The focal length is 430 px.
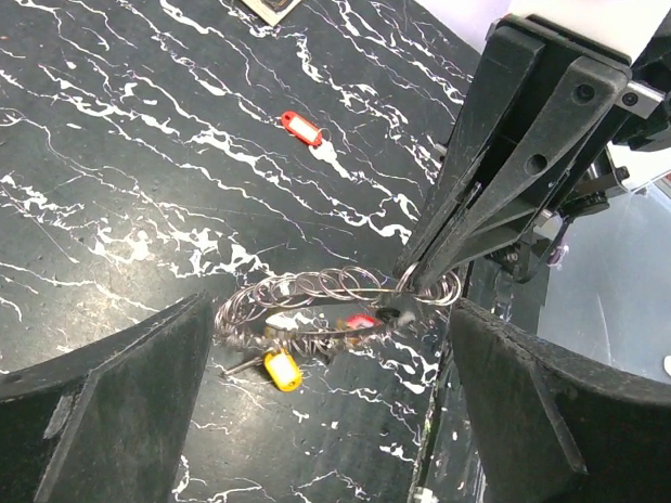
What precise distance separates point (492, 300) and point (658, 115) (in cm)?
29.6

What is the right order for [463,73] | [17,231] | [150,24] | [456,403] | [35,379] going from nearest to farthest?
1. [35,379]
2. [17,231]
3. [150,24]
4. [456,403]
5. [463,73]

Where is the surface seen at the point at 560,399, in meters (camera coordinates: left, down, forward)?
(-0.040, 0.027, 0.076)

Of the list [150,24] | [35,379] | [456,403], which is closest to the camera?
[35,379]

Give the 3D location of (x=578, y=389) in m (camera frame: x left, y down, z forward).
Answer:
(-0.041, 0.023, 0.071)

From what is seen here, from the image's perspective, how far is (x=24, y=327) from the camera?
29.3 cm

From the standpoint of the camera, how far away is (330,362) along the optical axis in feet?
1.298

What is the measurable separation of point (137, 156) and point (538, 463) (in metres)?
0.374

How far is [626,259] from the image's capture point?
69.9cm

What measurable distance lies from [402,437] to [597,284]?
424 millimetres

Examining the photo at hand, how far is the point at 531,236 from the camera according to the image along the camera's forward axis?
0.574 meters

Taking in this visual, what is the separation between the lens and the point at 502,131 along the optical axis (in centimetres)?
21.3

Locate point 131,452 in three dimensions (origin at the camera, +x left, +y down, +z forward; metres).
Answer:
(0.044, 0.043, 0.090)

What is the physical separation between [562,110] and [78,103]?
14.39 inches

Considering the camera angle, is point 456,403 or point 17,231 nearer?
point 17,231

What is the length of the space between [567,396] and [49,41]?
0.452 metres

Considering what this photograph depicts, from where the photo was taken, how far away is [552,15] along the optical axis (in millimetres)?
187

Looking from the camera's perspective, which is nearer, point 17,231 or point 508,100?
point 508,100

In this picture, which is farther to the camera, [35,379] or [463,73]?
[463,73]

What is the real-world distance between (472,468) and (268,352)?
25.5cm

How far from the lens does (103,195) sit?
0.343 meters

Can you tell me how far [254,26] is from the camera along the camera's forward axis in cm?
46.8

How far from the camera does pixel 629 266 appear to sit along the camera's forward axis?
27.51 inches
